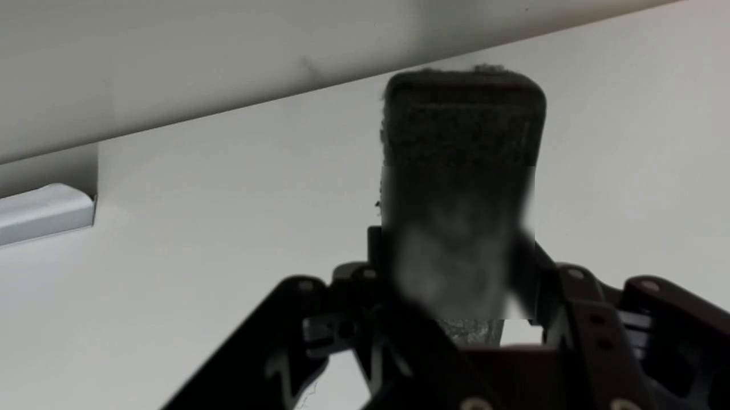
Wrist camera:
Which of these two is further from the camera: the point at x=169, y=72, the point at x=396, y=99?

the point at x=169, y=72

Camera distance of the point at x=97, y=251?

approximately 43.9 cm

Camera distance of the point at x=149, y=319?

approximately 39.2 cm

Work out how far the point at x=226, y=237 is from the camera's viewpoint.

approximately 42.0 cm

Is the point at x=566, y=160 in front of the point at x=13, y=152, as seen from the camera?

yes

